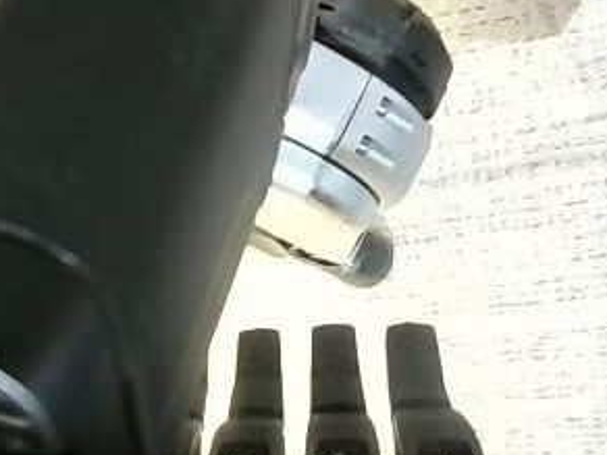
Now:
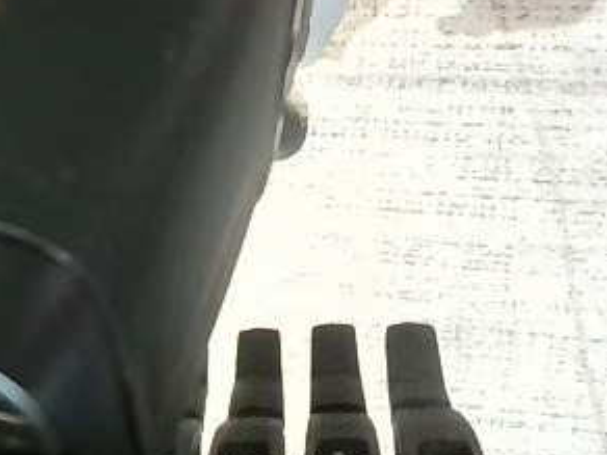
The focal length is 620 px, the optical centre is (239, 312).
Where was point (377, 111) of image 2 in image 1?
[469, 206]
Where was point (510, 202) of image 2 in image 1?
out of view
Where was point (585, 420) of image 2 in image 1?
out of view
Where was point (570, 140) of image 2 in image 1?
out of view
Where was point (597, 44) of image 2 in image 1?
out of view
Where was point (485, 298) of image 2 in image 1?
out of view
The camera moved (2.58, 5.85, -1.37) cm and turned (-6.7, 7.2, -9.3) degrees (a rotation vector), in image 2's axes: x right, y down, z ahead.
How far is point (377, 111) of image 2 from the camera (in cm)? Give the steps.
Same point in image 1: (469, 206)
Lens distortion: small
Corrected for the turn = (469, 206) rotated by (6.7, -7.2, 9.3) degrees = (408, 168)
Shift in y = 168 - 111 = 57 px
Pixels from centre = 168 - 312 = -144 px
Depth = (focal length * move down - pixels from centre * move ahead) / shift = (620 * 5.85 - (-144) * (-1.37)) / 57 = (3627 - 197.28) / 57 = 3429.72 / 57 = 60.2 cm
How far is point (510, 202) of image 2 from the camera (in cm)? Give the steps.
Same point in image 1: out of view, so can't triangulate
Depth: about 59.4 cm
